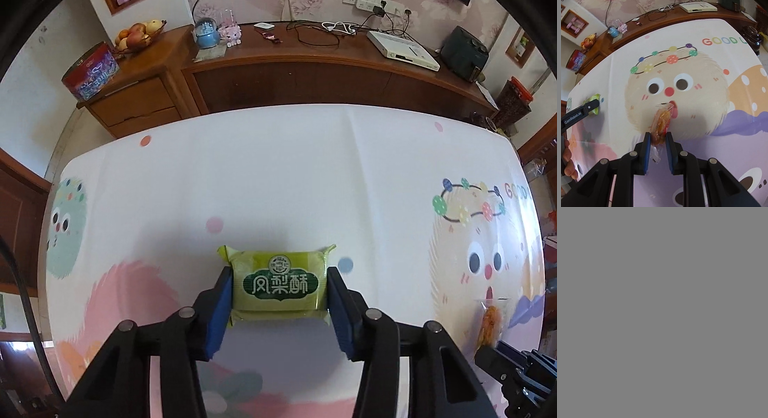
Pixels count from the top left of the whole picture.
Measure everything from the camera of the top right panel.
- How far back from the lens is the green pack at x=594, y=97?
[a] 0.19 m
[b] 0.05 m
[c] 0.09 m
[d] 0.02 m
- [a]
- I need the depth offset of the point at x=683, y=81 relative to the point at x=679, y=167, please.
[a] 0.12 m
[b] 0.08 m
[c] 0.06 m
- [b]
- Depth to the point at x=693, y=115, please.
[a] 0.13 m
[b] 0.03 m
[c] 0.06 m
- [a]
